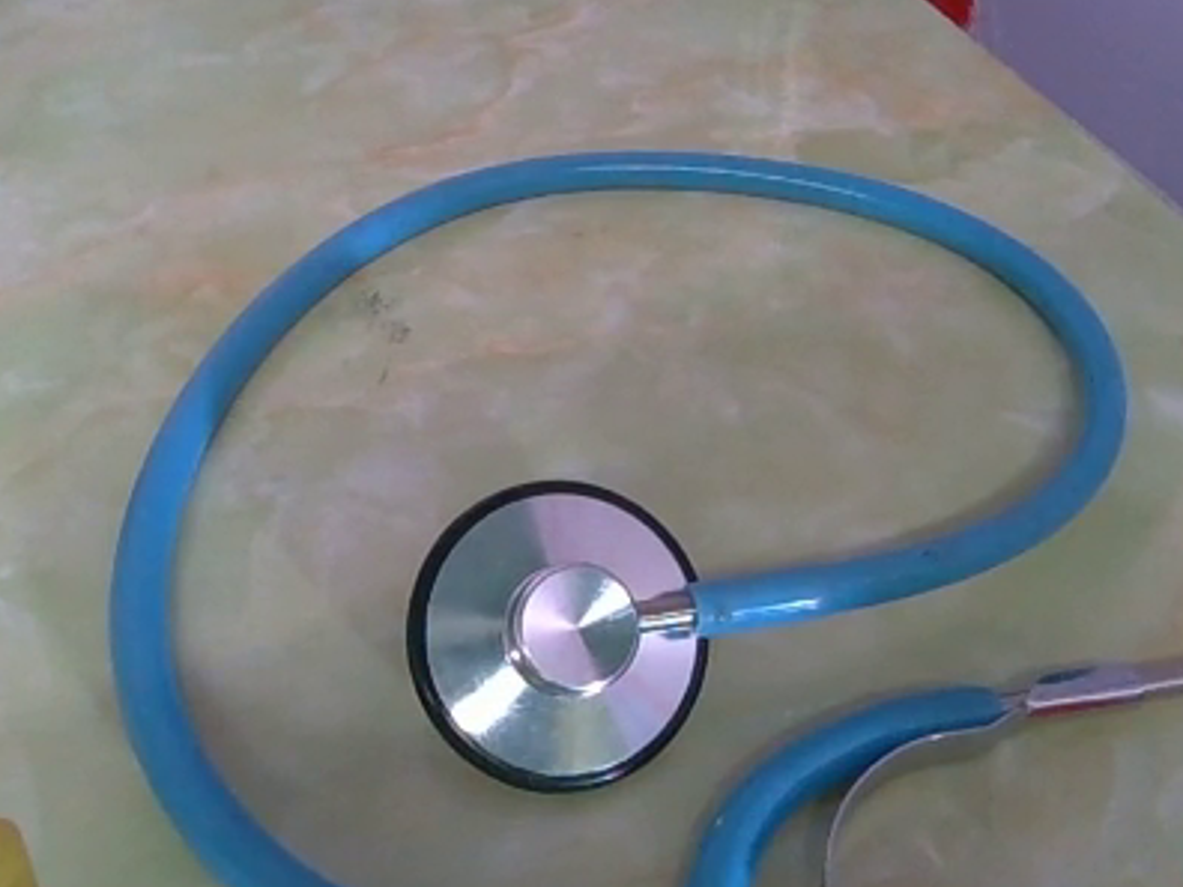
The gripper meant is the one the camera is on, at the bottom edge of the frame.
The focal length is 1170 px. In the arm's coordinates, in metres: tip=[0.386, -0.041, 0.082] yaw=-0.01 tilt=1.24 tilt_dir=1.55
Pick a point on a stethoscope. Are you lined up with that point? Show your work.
Stethoscope: pixel (566, 622)
Going straight down, the gripper lands: below the picture
Offset right in the picture ~ -0.006 m
Offset up in the picture ~ 0.057 m
Picture right, in the arm's axes = (cos(yaw), sin(yaw)) = (cos(-0.01), sin(-0.01)) = (1.000, -0.010)
Picture up, in the arm's axes = (-sin(yaw), cos(yaw)) = (0.010, 1.000)
Move = offset right * picture right + offset up * picture up = -0.006 * (1.000, -0.010) + 0.057 * (0.010, 1.000) = (-0.005, 0.057) m
Target = tip + move = (0.386, -0.041) + (-0.005, 0.057) = (0.381, 0.016) m
Distance to move = sqrt((-0.005)**2 + 0.057**2) = 0.057 m
Lined up (within 0.02 m)? 0.057 >= 0.02, so no
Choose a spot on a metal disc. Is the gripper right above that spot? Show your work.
Metal disc: pixel (554, 691)
Going straight down, the gripper lands: below the picture
Offset right in the picture ~ -0.008 m
Offset up in the picture ~ 0.051 m
Picture right, in the arm's axes = (cos(yaw), sin(yaw)) = (cos(-0.01), sin(-0.01)) = (1.000, -0.010)
Picture up, in the arm's axes = (-sin(yaw), cos(yaw)) = (0.010, 1.000)
Move = offset right * picture right + offset up * picture up = -0.008 * (1.000, -0.010) + 0.051 * (0.010, 1.000) = (-0.007, 0.051) m
Target = tip + move = (0.386, -0.041) + (-0.007, 0.051) = (0.379, 0.010) m
Distance to move = sqrt((-0.007)**2 + 0.051**2) = 0.051 m
Lined up (within 0.02 m)? 0.051 >= 0.02, so no
